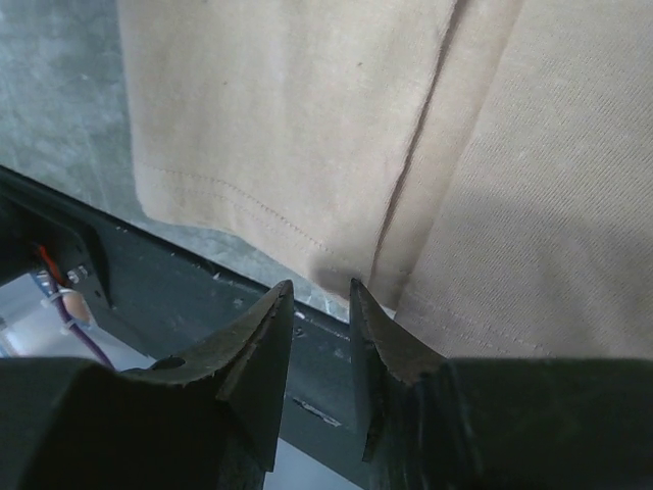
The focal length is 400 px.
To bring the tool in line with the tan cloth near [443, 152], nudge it right.
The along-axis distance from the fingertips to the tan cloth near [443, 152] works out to 0.4 in.
